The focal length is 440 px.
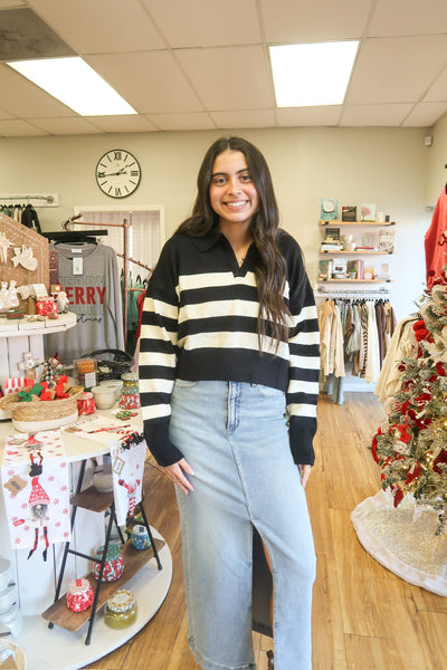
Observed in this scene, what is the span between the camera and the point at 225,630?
3.88 feet

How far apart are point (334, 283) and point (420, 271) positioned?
0.91 m

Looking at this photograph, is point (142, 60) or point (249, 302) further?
point (142, 60)

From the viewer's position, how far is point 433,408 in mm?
1780

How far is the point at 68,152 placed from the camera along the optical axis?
4930mm

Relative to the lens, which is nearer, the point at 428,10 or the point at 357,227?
the point at 428,10

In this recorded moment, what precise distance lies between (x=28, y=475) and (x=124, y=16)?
2489 mm

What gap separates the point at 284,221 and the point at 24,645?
4173 mm

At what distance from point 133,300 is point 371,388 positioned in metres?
2.77

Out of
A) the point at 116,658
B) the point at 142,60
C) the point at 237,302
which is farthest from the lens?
the point at 142,60

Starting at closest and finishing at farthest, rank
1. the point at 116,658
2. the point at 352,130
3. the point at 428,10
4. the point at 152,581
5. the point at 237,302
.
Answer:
the point at 237,302 < the point at 116,658 < the point at 152,581 < the point at 428,10 < the point at 352,130

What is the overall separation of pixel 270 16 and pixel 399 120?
7.45 feet

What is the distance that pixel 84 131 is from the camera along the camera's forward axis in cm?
471

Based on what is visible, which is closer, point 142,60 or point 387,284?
point 142,60

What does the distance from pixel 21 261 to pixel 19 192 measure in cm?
377

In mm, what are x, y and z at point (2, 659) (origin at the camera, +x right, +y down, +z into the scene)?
(-478, 703, 957)

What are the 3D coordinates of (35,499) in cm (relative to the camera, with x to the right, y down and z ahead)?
(-61, 54, 144)

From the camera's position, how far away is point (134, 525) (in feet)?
7.00

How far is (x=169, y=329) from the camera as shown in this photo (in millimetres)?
1229

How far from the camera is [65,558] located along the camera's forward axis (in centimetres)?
171

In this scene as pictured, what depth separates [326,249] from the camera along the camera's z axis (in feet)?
15.0

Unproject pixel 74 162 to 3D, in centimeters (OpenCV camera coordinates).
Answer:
(-167, -193, 495)

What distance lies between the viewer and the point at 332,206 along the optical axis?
464 centimetres
